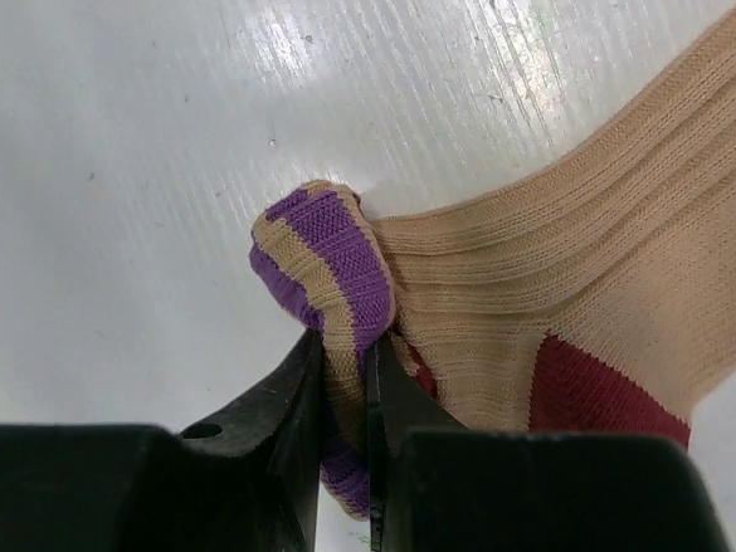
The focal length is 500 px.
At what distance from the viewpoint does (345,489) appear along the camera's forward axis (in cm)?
12.8

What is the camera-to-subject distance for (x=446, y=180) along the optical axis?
0.149 m

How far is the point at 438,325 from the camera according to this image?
5.89 inches

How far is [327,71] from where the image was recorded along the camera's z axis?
6.03 inches

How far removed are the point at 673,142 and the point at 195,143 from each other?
0.477 feet

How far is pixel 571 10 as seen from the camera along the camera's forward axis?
0.132 metres

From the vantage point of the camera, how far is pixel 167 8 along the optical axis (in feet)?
0.540

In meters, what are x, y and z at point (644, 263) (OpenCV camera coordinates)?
(0.074, -0.003, 0.131)

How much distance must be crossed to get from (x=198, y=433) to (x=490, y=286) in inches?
3.73

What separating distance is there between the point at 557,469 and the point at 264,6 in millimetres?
164

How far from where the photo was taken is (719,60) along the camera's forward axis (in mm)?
124

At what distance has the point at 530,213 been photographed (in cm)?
13.7

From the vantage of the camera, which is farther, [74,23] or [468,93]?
[74,23]

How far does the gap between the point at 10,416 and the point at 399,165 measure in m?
0.204

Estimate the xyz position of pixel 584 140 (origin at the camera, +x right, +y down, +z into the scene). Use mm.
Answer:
(60, -38, 136)

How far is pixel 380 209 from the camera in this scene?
0.510ft

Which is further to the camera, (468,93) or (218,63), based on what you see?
(218,63)

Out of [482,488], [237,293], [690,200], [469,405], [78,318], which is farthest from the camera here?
[78,318]

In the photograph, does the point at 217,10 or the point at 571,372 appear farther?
the point at 217,10

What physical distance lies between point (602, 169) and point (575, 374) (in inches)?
2.22

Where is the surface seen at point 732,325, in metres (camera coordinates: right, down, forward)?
(0.096, 0.013, 0.129)

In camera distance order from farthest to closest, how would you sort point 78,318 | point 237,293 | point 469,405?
1. point 78,318
2. point 237,293
3. point 469,405

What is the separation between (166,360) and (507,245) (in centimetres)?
13.2
